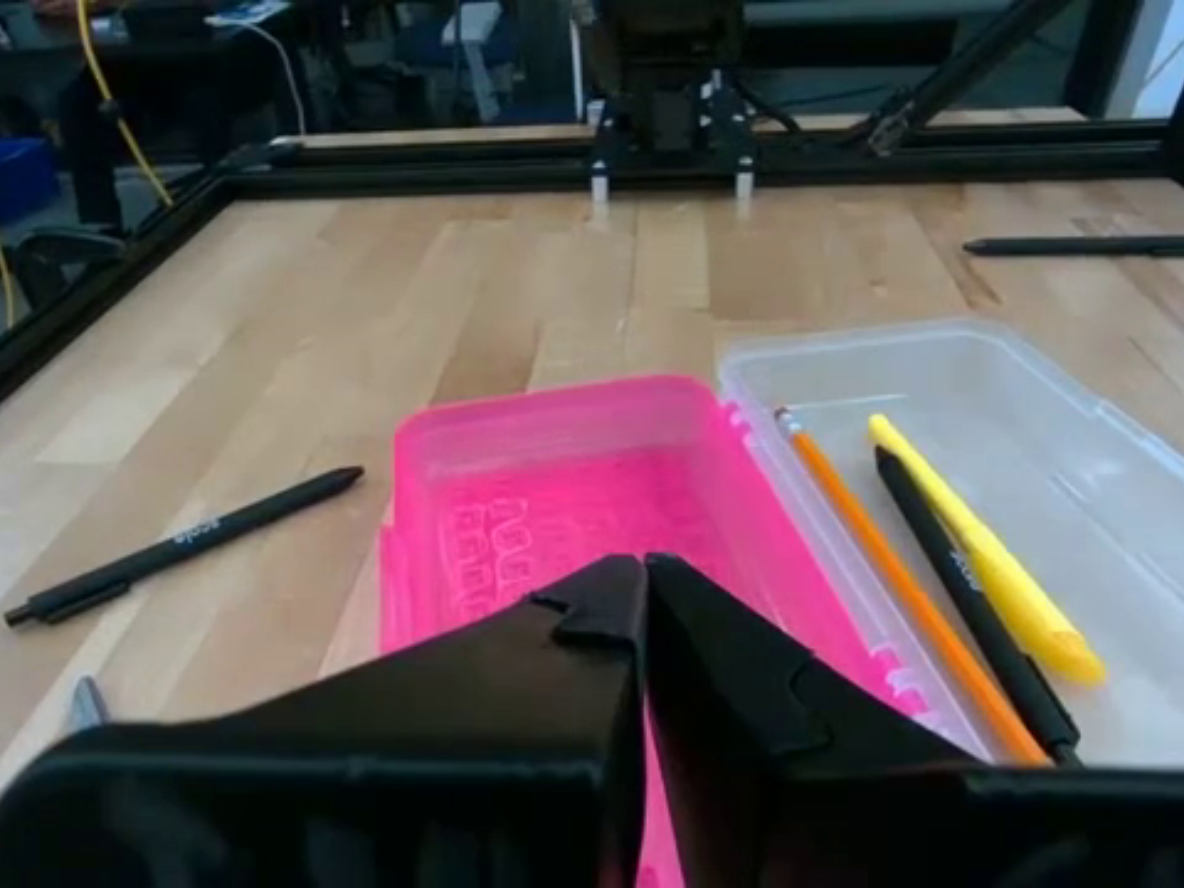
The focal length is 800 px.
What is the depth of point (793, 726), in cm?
6.3
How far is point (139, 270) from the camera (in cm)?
54.7
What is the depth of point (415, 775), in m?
0.034
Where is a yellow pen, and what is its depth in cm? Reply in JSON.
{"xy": [1039, 625], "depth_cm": 25.0}
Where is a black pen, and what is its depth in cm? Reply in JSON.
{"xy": [102, 583], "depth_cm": 30.7}
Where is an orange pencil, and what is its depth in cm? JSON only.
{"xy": [973, 679], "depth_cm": 24.4}
